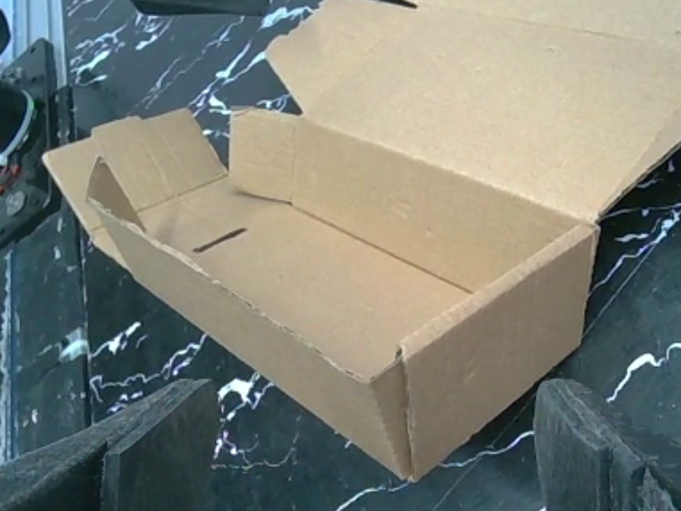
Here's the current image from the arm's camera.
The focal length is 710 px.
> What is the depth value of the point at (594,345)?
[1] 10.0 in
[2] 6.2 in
[1]
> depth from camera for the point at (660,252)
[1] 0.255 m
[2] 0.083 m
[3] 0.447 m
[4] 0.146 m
[1]
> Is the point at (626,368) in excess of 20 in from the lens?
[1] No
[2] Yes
[1]
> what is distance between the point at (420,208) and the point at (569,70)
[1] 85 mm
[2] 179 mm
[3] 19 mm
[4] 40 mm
[1]
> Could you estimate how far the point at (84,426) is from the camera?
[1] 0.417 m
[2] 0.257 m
[1]
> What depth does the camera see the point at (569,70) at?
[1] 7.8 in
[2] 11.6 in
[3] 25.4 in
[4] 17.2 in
[2]
